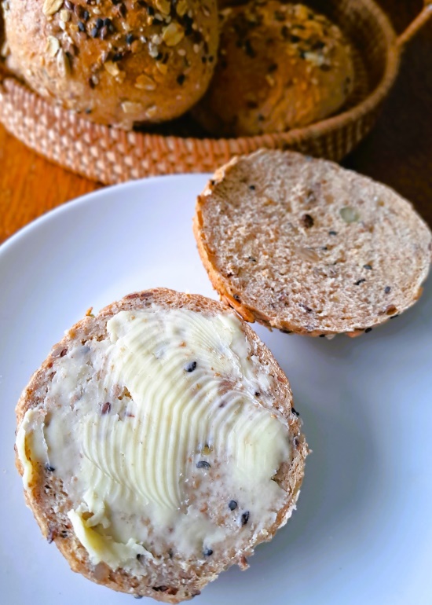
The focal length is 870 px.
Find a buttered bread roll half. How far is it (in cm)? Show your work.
Location: (159, 445)
Endpoints: (148, 595), (173, 291)
Span in pixels = √((173 - 148)² + (595 - 291)²) = 305 px
True span ≈ 8.6 cm
Distance from the camera = focal length × true span / span in pixels = 870 × 8.6 / 305 = 24.5 cm
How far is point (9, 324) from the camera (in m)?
0.295
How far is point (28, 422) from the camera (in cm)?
24.5
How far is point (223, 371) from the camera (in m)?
0.259
